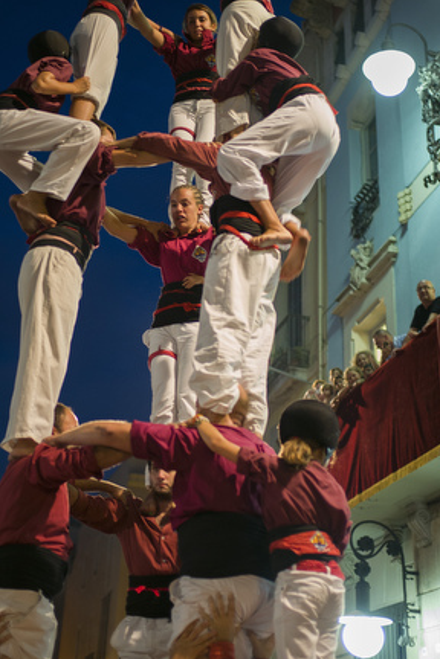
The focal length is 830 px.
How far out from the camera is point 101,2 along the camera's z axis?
6609 mm

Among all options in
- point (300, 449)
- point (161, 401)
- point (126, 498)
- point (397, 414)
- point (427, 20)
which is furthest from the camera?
point (427, 20)

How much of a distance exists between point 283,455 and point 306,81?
9.09ft

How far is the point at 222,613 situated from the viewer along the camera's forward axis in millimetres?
3608

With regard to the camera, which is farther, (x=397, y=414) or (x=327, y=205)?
(x=327, y=205)

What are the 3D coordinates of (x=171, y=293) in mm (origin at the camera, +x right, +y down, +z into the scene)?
(-408, -305, 6990)

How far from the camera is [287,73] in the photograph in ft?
18.3

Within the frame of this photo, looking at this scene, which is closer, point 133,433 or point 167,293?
point 133,433

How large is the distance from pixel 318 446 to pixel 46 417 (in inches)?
68.8

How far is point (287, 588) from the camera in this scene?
11.5 ft

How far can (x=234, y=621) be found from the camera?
143 inches

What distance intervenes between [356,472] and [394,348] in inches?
64.7

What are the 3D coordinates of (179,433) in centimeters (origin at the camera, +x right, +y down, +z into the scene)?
(-19, 50, 395)

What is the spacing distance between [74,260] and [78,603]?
17853 millimetres

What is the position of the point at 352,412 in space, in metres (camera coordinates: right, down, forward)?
(1.67, 1.05, 10.59)

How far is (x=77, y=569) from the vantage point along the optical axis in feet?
73.1

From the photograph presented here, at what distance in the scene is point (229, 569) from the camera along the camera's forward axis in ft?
12.2

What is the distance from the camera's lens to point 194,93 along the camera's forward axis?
872cm

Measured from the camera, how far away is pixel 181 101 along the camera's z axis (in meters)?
8.86

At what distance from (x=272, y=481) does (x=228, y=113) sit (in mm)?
2973

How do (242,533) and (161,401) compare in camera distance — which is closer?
(242,533)

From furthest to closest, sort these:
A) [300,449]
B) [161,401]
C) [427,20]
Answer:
[427,20]
[161,401]
[300,449]

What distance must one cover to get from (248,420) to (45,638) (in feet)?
5.17
